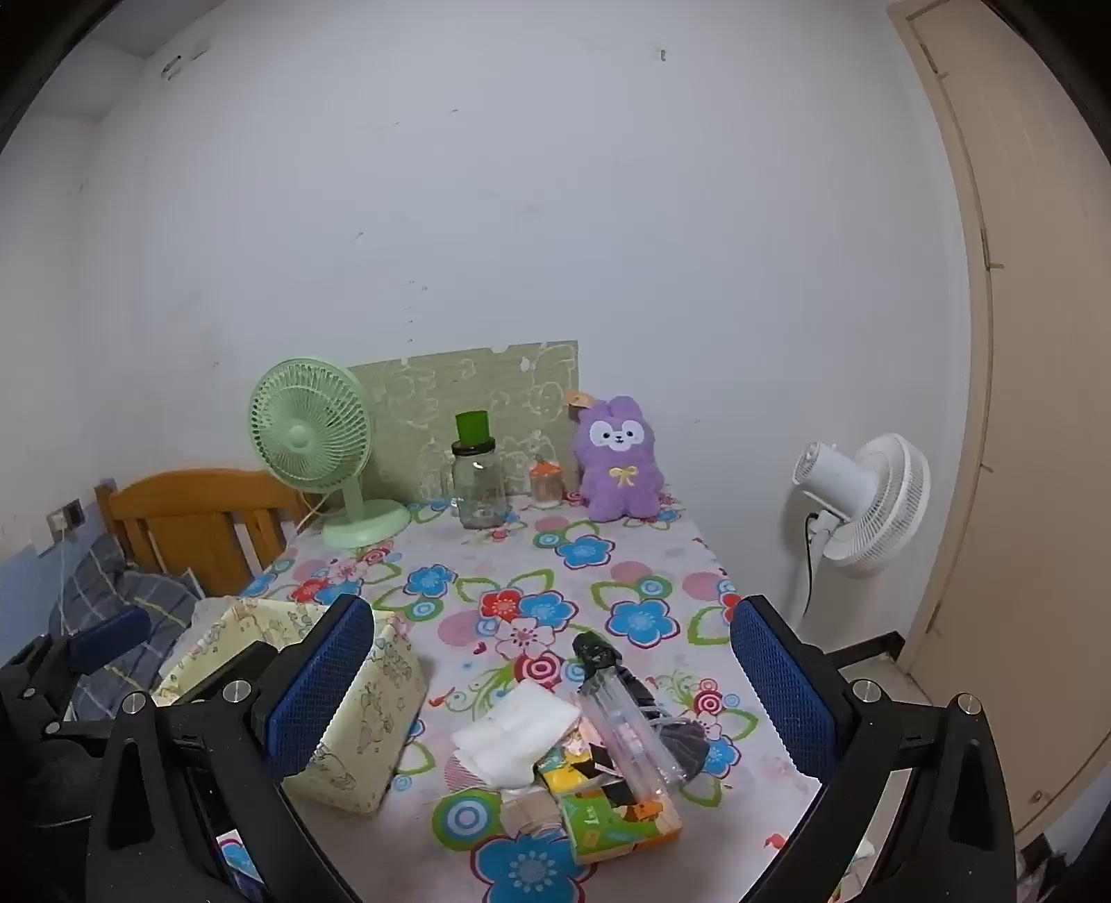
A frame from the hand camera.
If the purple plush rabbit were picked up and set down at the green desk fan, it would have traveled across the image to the left.
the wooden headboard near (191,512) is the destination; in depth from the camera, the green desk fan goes farther
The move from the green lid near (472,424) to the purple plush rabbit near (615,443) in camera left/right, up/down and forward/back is 22.6 centimeters to the right, 2.7 centimeters down and 3.5 centimeters forward.
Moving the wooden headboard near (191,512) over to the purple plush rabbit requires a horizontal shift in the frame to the right.
